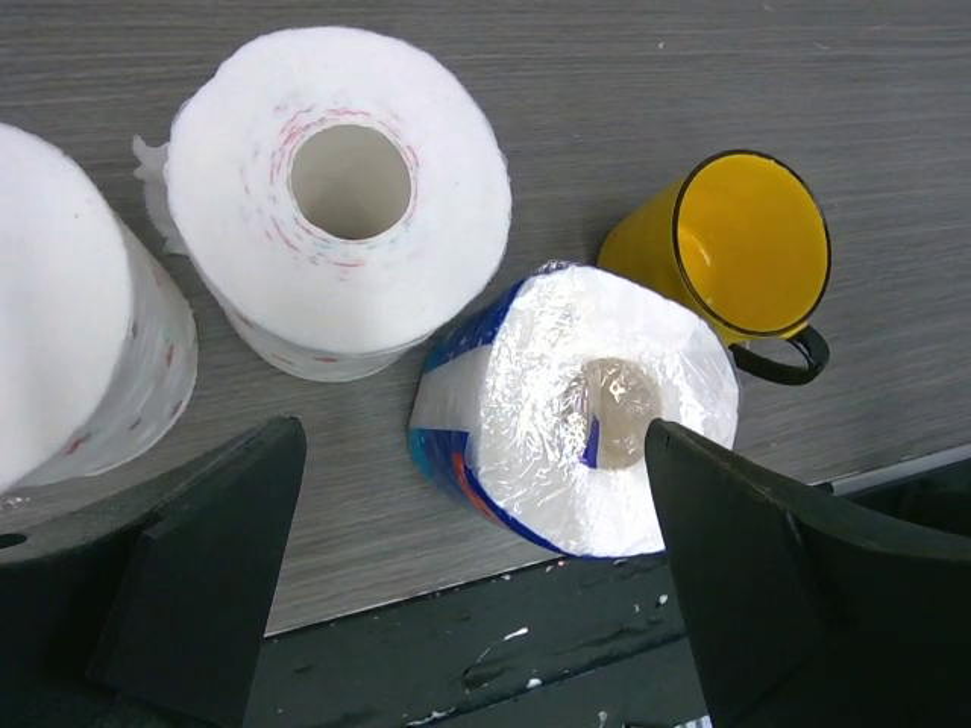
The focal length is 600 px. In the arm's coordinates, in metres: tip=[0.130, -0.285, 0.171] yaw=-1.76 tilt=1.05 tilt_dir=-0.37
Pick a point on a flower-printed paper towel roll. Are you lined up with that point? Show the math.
Flower-printed paper towel roll: at (339, 181)
Going straight down, the gripper lands at: (380, 447)
Offset right in the image ≈ -0.032 m
Offset up in the image ≈ 0.083 m
Image right, in the arm's axes = (cos(yaw), sin(yaw)) = (cos(-1.76), sin(-1.76)) = (-0.188, -0.982)
Image up, in the arm's axes = (-sin(yaw), cos(yaw)) = (0.982, -0.188)
Move = offset right × image right + offset up × image up = -0.032 × (-0.188, -0.982) + 0.083 × (0.982, -0.188) = (0.088, 0.016) m
New position = tip + move = (0.130, -0.285) + (0.088, 0.016) = (0.218, -0.269) m
Distance to move = √(0.088² + 0.016²) = 0.089 m
Lined up (within 0.02 m)? 0.089 ≥ 0.02, so no
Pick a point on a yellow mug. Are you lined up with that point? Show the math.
Yellow mug: at (730, 243)
Going straight down, the gripper lands at: (380, 447)
Offset right in the image ≈ 0.186 m
Offset up in the image ≈ 0.114 m
Image right, in the arm's axes = (cos(yaw), sin(yaw)) = (cos(-1.76), sin(-1.76)) = (-0.188, -0.982)
Image up, in the arm's axes = (-sin(yaw), cos(yaw)) = (0.982, -0.188)
Move = offset right × image right + offset up × image up = 0.186 × (-0.188, -0.982) + 0.114 × (0.982, -0.188) = (0.077, -0.204) m
New position = tip + move = (0.130, -0.285) + (0.077, -0.204) = (0.207, -0.489) m
Distance to move = √(0.077² + (-0.204)²) = 0.218 m
Lined up (within 0.02 m)? 0.218 ≥ 0.02, so no
